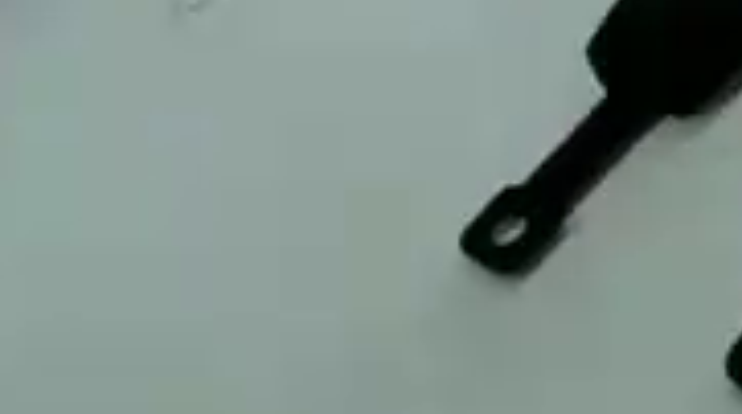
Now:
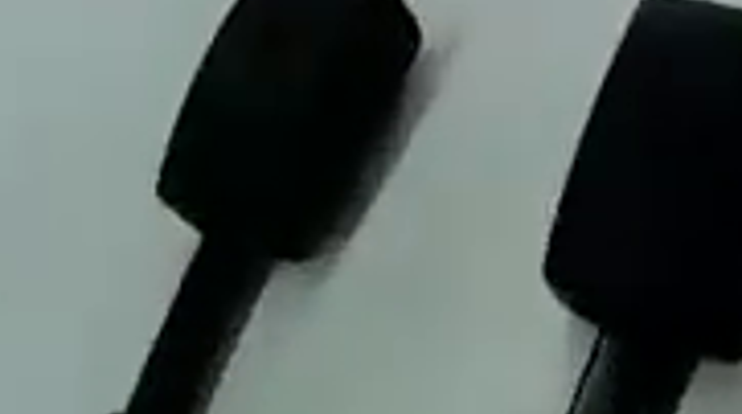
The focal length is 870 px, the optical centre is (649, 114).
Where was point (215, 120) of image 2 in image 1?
[635, 19]
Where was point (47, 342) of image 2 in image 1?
[455, 149]
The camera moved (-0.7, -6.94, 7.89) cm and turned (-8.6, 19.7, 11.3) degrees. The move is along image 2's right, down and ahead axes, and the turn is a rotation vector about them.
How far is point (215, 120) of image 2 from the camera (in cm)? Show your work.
In image 1: (635, 19)
Lens distortion: too large to triangulate
Depth by eye ≈ 19.4 cm
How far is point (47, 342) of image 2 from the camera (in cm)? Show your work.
In image 1: (455, 149)
Lens distortion: too large to triangulate
Depth by eye ≈ 19.0 cm
